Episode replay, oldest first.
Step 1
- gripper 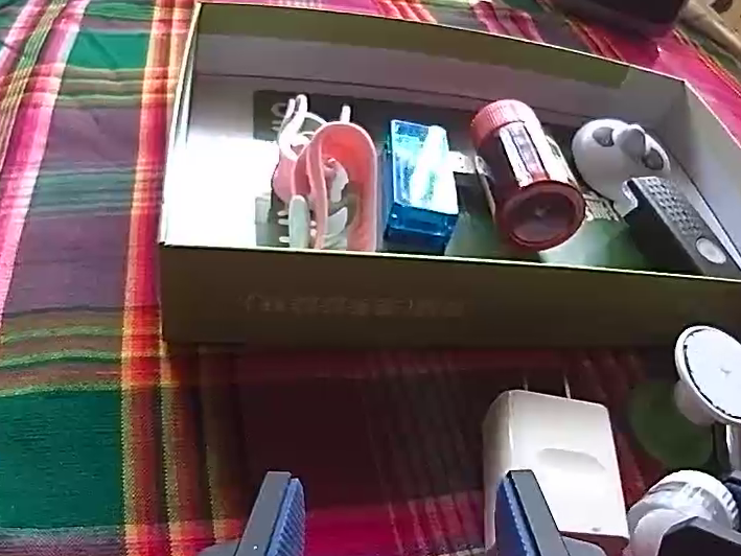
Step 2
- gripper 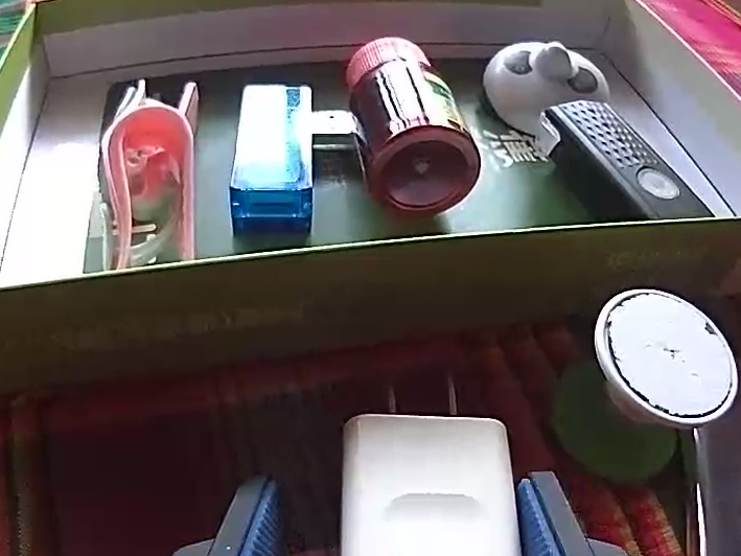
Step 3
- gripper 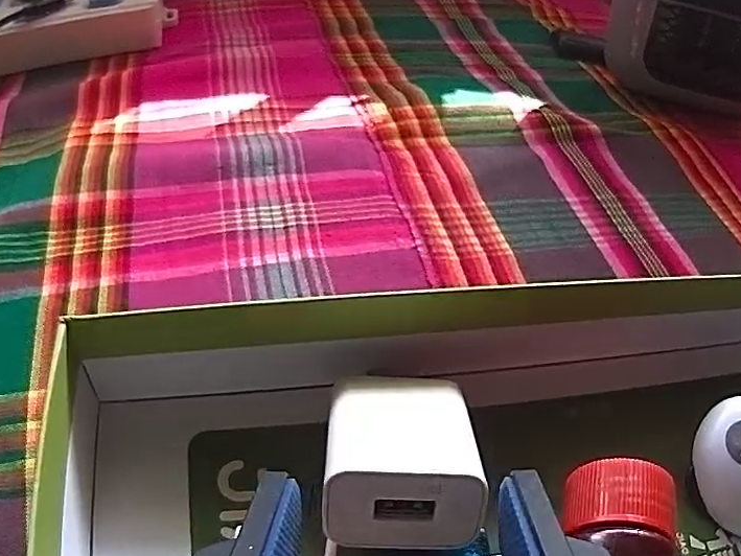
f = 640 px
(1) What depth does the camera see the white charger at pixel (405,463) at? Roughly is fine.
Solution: approx. 0.13 m
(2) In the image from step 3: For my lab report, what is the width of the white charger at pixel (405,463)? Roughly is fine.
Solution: approx. 0.03 m
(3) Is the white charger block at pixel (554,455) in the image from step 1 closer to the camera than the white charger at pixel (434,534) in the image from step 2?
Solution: no
